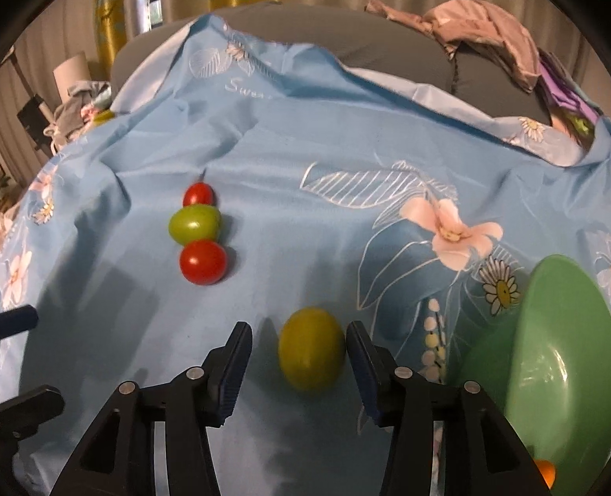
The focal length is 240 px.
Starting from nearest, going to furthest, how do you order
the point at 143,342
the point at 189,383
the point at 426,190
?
the point at 189,383 < the point at 143,342 < the point at 426,190

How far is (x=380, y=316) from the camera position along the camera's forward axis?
140 millimetres

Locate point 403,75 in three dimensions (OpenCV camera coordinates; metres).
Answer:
(0.175, -0.312, 0.325)

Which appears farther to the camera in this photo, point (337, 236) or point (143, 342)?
point (337, 236)

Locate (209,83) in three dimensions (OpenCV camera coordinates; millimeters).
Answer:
(-168, -297, 333)

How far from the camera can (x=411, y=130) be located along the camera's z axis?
0.995 feet

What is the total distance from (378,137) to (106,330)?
0.348 m

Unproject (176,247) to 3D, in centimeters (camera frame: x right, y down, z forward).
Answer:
(-10.1, -0.2, 17.0)

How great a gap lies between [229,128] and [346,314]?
0.757 feet

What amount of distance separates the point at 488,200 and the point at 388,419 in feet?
0.871

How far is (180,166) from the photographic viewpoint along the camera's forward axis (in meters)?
0.184

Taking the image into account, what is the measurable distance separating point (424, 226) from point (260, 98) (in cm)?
35.0

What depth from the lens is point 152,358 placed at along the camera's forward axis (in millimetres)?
119

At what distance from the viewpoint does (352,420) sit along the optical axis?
0.107 m

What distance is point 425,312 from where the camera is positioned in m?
0.117

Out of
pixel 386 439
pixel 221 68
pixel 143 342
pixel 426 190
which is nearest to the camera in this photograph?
pixel 386 439

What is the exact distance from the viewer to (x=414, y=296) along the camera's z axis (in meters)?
0.124

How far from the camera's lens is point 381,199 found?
17.8 centimetres

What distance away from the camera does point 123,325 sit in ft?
0.422

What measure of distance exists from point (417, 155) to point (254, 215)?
0.209 m

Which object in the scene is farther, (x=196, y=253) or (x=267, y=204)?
(x=267, y=204)

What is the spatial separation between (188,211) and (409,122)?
1.150ft
